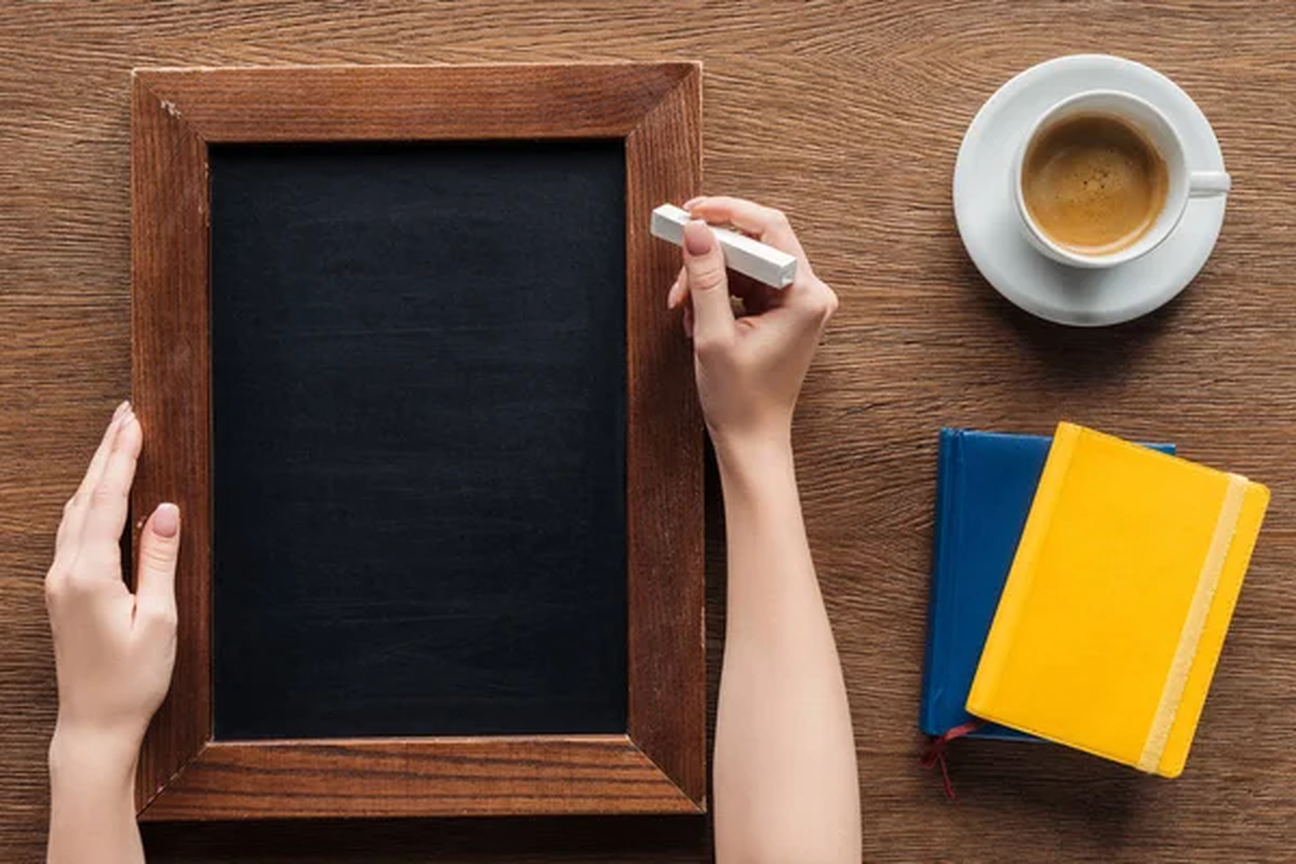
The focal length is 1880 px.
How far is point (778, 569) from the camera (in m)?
0.904
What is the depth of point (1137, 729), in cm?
92.1
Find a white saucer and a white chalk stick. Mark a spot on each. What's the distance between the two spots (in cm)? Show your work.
White saucer: at (1005, 225), depth ≈ 92.9 cm
White chalk stick: at (731, 247), depth ≈ 87.5 cm
Offset in the image plane ≈ 13.9 cm
Depth offset = 92.9 − 87.5 = 5.4 cm
Straight-line distance = √(offset in the image plane² + depth offset²) = √(13.9² + 5.4²) = 14.9 cm
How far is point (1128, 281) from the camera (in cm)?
93.0
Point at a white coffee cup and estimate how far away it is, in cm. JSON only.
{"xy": [1163, 145], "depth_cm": 90.3}
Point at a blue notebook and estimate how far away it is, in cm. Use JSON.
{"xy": [975, 562], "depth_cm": 93.2}
